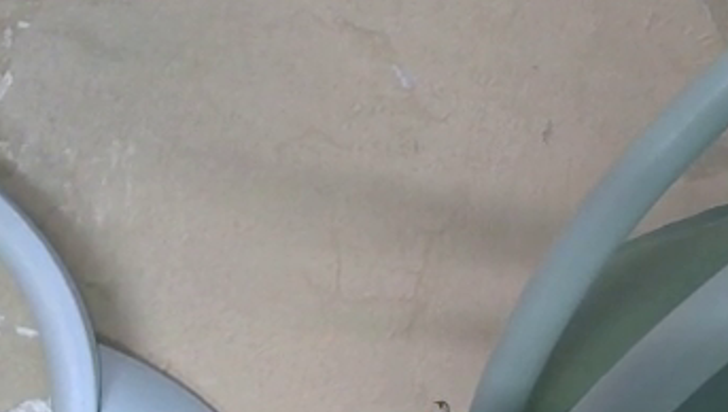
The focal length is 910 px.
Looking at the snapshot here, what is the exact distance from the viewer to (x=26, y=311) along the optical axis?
0.306m

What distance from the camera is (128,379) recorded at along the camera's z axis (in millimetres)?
293

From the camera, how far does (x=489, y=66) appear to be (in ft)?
1.033

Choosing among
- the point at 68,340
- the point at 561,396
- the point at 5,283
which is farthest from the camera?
the point at 5,283

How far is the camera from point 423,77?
1.029 feet

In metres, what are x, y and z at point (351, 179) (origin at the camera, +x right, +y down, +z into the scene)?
(-0.003, -0.008, 0.312)

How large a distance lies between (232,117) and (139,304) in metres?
0.066

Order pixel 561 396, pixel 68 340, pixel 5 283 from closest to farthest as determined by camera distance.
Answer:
pixel 561 396 < pixel 68 340 < pixel 5 283

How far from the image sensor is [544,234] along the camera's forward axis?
316mm

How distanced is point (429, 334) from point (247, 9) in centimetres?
12.1

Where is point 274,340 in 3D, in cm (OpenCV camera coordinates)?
(-2.8, 4.5, 31.0)

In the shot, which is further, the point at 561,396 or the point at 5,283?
the point at 5,283

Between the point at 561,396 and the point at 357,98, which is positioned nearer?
the point at 561,396

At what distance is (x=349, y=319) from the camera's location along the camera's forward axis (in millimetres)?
312

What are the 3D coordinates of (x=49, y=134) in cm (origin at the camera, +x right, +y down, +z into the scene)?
(-9.4, -2.1, 30.7)

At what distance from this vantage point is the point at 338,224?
0.312 metres

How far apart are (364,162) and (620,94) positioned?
3.68 inches

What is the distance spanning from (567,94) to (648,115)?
31 millimetres

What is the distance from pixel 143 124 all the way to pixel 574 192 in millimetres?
142

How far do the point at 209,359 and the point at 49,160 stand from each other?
78mm

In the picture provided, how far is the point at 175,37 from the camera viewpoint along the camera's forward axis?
31.0cm

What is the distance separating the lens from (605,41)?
0.317 m
